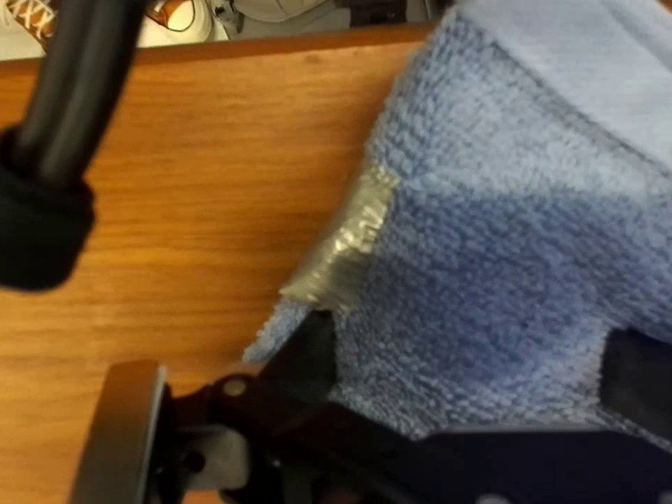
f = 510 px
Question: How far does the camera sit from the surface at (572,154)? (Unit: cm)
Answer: 12.4 cm

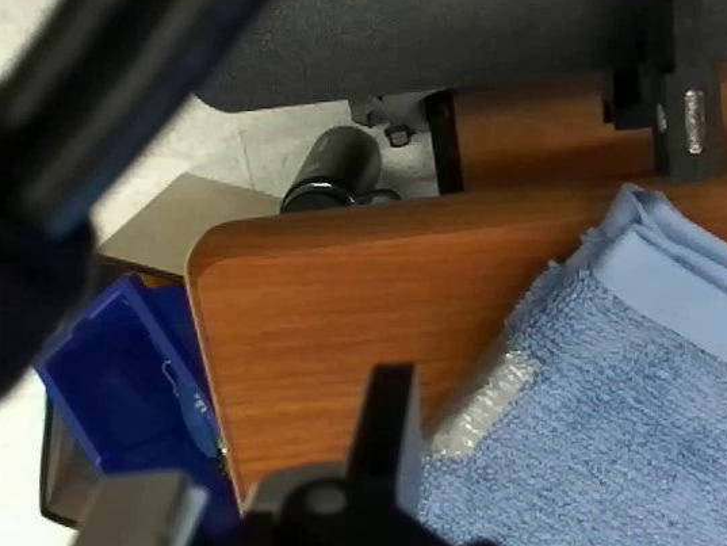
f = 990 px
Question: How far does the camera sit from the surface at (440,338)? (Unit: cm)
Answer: 33.7 cm

